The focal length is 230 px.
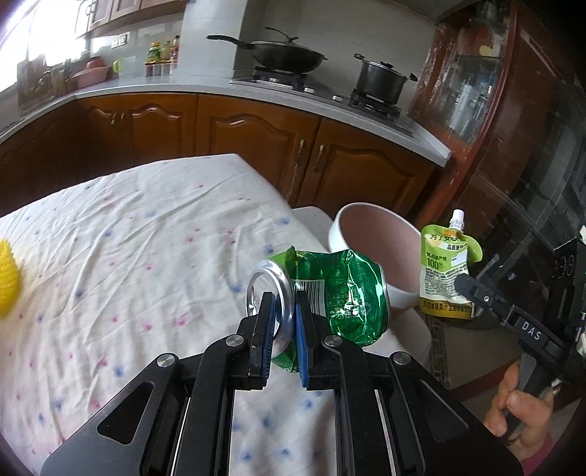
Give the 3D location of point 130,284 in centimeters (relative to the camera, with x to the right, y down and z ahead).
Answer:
(-17.6, 5.0, 21.8)

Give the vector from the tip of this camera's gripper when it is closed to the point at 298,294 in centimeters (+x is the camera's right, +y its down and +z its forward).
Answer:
(0.9, -0.8, -1.8)

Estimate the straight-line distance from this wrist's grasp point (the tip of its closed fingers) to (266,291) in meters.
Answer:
0.021

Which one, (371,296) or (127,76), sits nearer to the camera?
(371,296)

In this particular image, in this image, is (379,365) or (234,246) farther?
(234,246)

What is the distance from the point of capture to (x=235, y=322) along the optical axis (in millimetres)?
221

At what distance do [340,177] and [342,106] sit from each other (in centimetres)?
27.0

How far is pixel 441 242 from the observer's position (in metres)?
0.202

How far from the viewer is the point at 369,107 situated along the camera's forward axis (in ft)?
2.623

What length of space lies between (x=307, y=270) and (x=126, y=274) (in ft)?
0.738

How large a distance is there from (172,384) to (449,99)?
1243 millimetres

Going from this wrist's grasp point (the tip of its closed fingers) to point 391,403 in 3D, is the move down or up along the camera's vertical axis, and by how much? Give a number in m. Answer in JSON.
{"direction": "down", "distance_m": 0.019}

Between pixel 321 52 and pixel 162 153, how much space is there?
3.138 feet

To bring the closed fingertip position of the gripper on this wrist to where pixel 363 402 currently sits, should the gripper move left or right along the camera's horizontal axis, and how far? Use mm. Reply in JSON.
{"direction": "right", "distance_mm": 23}

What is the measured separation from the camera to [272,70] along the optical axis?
792 millimetres

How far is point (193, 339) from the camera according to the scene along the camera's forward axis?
19.7 centimetres

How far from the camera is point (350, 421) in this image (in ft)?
0.139

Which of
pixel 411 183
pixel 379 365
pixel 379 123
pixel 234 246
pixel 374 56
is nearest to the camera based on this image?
pixel 379 365

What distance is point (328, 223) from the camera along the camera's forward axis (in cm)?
73.2

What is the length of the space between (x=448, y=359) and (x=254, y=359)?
1446 mm

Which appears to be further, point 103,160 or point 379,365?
point 103,160

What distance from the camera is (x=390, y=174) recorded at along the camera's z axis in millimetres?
740

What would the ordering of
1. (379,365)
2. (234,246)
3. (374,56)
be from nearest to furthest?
(379,365)
(234,246)
(374,56)

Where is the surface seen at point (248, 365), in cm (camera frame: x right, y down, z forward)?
(-1.2, 4.3, 7.0)

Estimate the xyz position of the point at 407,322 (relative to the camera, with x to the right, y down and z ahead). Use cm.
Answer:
(32.8, 21.4, 50.1)

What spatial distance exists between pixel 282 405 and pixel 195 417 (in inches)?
6.47

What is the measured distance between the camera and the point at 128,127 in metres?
0.786
